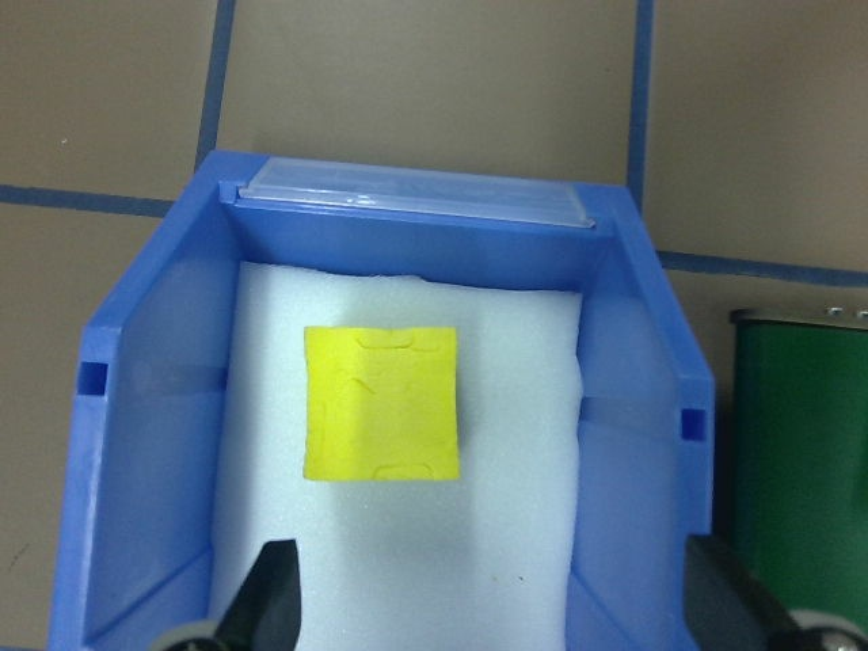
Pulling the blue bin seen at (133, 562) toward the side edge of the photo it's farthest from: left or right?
right
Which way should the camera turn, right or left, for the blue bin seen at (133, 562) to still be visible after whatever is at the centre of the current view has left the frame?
left
